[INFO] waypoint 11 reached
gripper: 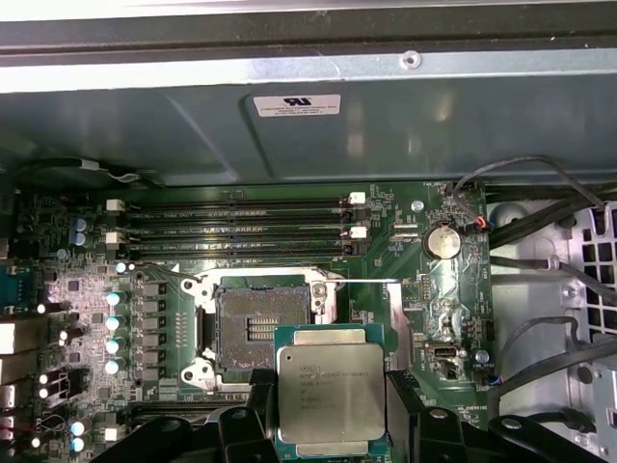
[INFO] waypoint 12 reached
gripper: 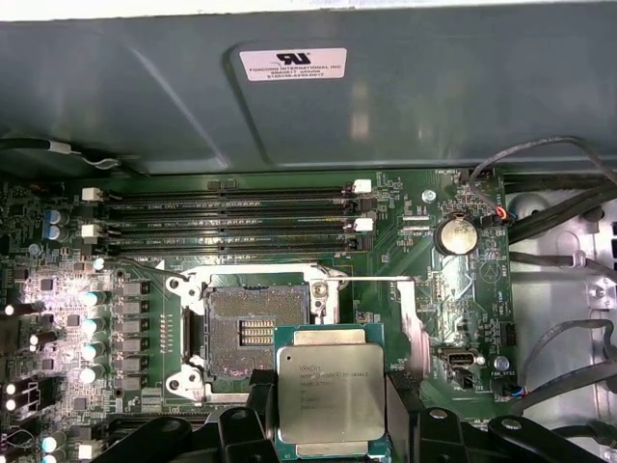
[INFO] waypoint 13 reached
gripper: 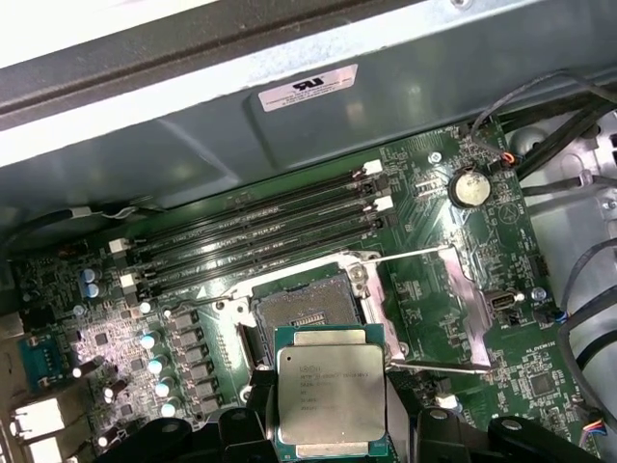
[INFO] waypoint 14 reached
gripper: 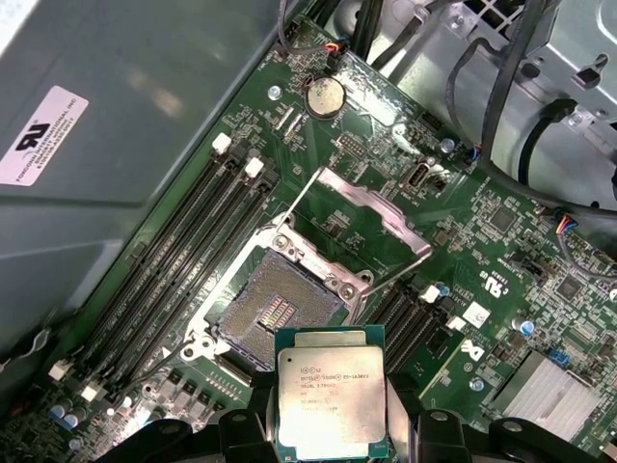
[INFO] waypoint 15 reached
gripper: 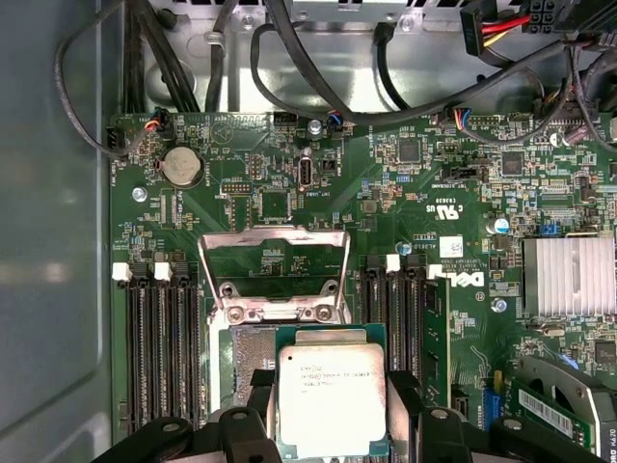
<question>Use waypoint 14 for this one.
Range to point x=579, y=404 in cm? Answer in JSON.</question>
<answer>{"answer_cm": 21.8}</answer>
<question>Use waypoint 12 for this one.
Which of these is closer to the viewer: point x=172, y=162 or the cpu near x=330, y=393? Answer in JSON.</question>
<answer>{"answer": "cpu near x=330, y=393"}</answer>
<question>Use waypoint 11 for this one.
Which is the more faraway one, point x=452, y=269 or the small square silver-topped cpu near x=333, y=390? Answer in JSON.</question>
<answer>{"answer": "point x=452, y=269"}</answer>
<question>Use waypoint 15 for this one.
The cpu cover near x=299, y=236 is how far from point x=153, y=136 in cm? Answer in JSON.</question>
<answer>{"answer_cm": 9.5}</answer>
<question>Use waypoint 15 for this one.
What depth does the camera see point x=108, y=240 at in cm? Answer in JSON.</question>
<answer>{"answer_cm": 20.2}</answer>
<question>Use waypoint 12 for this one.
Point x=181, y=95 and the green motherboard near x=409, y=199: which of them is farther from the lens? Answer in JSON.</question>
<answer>{"answer": "green motherboard near x=409, y=199"}</answer>
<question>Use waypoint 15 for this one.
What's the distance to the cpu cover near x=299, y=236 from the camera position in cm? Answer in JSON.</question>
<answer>{"answer_cm": 20.4}</answer>
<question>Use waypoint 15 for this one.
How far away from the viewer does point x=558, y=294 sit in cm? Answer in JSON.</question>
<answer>{"answer_cm": 19.8}</answer>
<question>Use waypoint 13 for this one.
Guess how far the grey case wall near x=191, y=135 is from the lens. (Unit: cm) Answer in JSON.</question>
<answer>{"answer_cm": 12.7}</answer>
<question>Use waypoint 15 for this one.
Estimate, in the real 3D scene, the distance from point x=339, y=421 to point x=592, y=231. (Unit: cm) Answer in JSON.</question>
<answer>{"answer_cm": 17.6}</answer>
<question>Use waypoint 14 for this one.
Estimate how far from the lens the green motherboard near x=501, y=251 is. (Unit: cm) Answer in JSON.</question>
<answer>{"answer_cm": 22.0}</answer>
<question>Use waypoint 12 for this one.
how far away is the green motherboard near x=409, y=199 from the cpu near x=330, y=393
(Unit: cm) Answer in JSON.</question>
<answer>{"answer_cm": 12.1}</answer>
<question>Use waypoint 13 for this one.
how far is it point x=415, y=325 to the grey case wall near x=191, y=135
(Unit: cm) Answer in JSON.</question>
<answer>{"answer_cm": 16.5}</answer>
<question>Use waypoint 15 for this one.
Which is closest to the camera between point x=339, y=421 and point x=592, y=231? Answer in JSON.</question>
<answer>{"answer": "point x=339, y=421"}</answer>
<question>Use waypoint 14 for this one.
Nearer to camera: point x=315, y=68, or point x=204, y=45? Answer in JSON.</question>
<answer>{"answer": "point x=204, y=45"}</answer>
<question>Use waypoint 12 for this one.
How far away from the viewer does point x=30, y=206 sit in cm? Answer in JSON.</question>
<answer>{"answer_cm": 22.2}</answer>
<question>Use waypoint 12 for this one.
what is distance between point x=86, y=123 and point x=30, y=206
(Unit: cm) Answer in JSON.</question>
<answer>{"answer_cm": 10.3}</answer>
